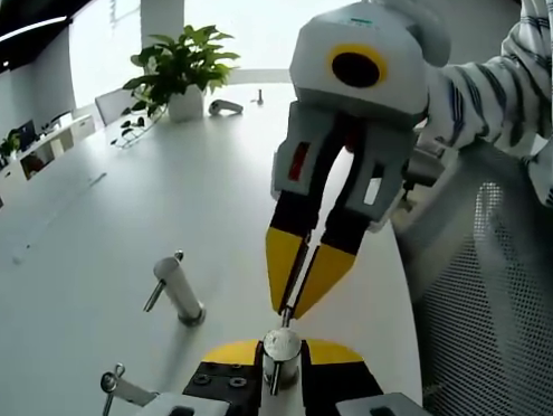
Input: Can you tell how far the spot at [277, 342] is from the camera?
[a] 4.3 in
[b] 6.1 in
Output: a
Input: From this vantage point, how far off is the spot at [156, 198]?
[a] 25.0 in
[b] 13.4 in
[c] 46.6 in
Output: b
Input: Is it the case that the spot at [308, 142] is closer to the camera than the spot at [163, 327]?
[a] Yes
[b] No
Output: a
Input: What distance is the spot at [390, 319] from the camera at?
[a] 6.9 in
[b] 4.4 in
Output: a
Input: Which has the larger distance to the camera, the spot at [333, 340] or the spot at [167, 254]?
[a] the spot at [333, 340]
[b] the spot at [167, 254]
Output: b
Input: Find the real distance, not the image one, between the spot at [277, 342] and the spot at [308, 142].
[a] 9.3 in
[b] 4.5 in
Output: b
